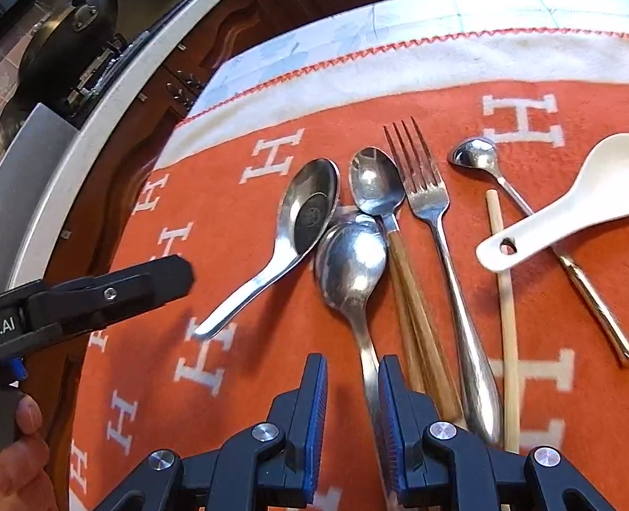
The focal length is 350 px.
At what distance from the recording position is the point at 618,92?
130 millimetres

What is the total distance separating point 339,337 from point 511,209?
0.103 metres

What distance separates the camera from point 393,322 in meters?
0.150

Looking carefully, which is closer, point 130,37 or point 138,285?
point 138,285

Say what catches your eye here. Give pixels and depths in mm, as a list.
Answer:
- large steel spoon (353, 263): 160 mm
- fork (425, 201): 165 mm
- orange H-patterned cloth (615, 402): 84 mm
- white ceramic spoon (610, 184): 111 mm

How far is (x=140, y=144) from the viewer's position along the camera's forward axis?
1.523 ft

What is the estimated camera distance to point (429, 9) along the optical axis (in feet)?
0.868

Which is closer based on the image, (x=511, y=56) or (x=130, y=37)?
(x=511, y=56)

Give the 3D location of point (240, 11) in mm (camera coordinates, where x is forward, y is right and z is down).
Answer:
(604, -178, -535)

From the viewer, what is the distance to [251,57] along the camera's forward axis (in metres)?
0.406

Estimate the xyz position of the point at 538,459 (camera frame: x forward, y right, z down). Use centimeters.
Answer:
(5.6, 5.0, 4.6)

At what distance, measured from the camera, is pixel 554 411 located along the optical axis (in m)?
0.097

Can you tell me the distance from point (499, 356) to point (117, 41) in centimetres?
87.5

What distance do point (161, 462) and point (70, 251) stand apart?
428mm

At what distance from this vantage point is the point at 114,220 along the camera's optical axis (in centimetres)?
43.8

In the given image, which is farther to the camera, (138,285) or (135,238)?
(135,238)

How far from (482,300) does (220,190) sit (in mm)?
214

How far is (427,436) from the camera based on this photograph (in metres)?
0.072
